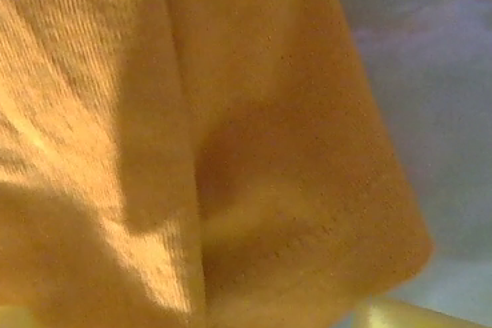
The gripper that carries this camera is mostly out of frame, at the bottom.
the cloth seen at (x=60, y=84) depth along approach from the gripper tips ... 1.2 centimeters
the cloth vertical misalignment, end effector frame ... up by 4.1 centimeters
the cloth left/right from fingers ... left by 2.2 centimeters
